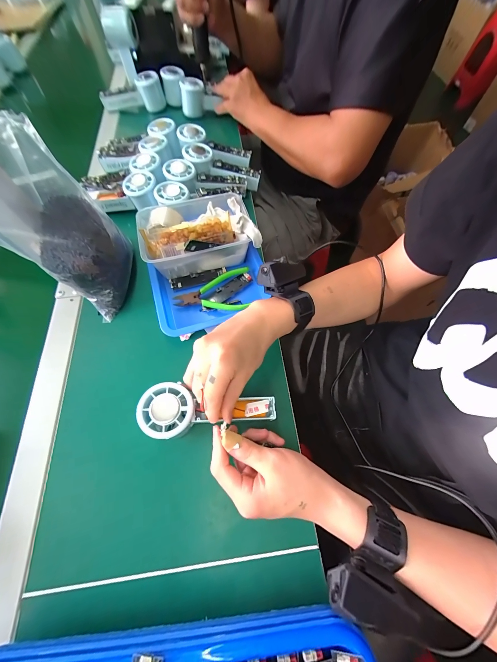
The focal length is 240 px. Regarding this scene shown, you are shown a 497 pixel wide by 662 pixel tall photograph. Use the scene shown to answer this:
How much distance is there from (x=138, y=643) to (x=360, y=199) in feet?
2.956

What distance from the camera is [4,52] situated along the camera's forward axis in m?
0.685

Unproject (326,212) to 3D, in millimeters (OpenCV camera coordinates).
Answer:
(219, -334, 684)

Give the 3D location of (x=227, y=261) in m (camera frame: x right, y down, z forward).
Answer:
(-0.034, -0.112, 0.389)

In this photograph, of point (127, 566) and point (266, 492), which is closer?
point (266, 492)

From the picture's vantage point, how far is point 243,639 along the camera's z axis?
0.628 feet

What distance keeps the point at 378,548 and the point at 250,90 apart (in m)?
0.818

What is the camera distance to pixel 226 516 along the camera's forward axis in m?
0.271

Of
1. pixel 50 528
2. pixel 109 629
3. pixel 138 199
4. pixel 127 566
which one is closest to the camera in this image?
pixel 109 629

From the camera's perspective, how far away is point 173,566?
250 millimetres

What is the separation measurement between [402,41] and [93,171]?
578 millimetres

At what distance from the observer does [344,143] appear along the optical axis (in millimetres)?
420

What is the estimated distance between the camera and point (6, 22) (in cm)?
112.4

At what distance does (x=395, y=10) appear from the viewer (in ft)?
1.122

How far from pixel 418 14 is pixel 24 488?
0.804 metres

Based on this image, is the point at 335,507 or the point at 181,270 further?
the point at 181,270

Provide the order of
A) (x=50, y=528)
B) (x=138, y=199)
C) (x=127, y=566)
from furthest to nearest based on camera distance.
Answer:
(x=138, y=199) → (x=50, y=528) → (x=127, y=566)

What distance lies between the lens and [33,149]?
287 millimetres

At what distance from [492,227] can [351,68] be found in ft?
1.245

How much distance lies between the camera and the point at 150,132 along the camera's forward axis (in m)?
0.479

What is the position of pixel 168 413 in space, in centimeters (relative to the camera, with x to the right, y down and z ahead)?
(-8.4, 8.7, 25.7)

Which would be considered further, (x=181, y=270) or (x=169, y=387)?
(x=181, y=270)

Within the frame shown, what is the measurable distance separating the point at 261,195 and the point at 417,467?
0.668 meters
